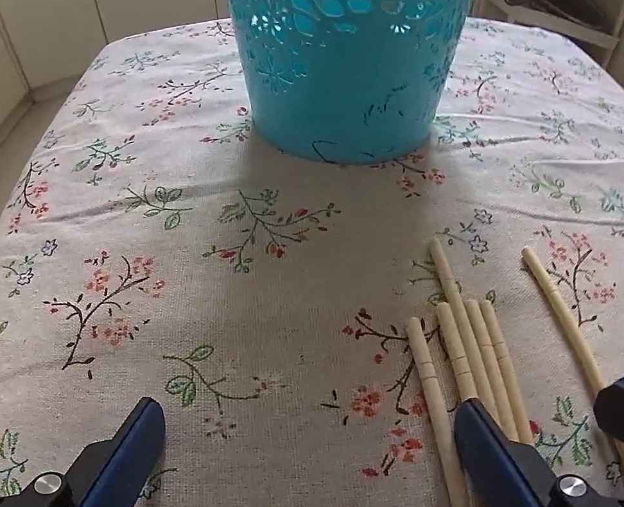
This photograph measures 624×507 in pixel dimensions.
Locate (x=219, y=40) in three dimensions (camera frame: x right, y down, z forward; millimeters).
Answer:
(-76, -181, 293)

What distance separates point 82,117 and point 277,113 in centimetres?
15.0

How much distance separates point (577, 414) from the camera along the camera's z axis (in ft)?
0.367

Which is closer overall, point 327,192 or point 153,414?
point 153,414

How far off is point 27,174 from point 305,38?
0.181 metres

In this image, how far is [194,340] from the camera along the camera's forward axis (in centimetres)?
13.2

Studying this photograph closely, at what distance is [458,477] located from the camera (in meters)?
0.102

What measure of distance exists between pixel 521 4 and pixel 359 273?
96.0 centimetres

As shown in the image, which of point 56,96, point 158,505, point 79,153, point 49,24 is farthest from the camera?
point 56,96

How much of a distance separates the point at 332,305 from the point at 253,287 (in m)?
0.030

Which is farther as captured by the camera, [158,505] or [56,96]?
[56,96]

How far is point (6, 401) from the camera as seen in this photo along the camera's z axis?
11.1 centimetres

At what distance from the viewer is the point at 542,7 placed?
2.374 feet

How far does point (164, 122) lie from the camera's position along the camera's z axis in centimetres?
21.7

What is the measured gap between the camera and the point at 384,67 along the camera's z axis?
0.146 metres

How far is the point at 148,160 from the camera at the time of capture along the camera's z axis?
0.195m

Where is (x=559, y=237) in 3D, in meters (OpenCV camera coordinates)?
(0.119, -0.011, 0.165)
